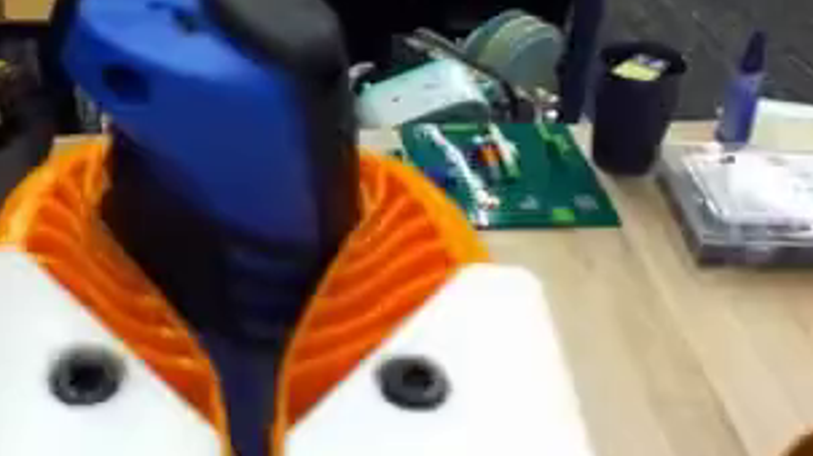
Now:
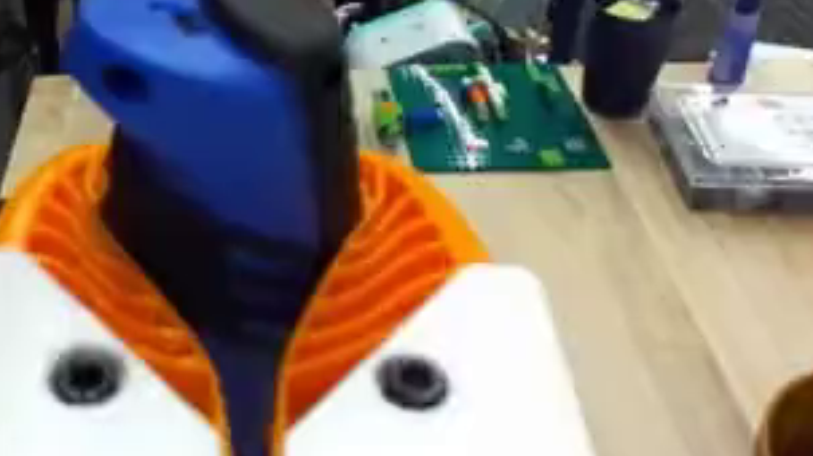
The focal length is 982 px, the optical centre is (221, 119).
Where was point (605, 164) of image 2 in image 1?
[615, 222]
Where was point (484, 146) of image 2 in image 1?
[495, 203]
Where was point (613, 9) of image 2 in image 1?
[620, 69]
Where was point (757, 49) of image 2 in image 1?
[764, 107]
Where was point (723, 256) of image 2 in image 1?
[733, 312]
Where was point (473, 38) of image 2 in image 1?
[483, 98]
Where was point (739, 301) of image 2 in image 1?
[750, 357]
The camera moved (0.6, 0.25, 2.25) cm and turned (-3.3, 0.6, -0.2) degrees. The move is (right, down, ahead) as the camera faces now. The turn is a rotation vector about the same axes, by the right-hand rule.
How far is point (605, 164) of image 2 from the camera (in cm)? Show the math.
Match in image 1: (615, 222)
Lens distortion: small
Corrected for the turn = (615, 222) rotated by (3.3, -0.6, 0.2) degrees = (601, 166)
Shift in x = 601 − 605 = -4 px, too small to triangulate
Depth by eye ≈ 82.7 cm
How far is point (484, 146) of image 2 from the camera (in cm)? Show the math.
Match in image 1: (495, 203)
Lens distortion: small
Corrected for the turn = (495, 203) rotated by (3.3, -0.6, 0.2) degrees = (483, 147)
Shift in x = 483 − 484 = -1 px, too small to triangulate
Depth by eye ≈ 85.4 cm
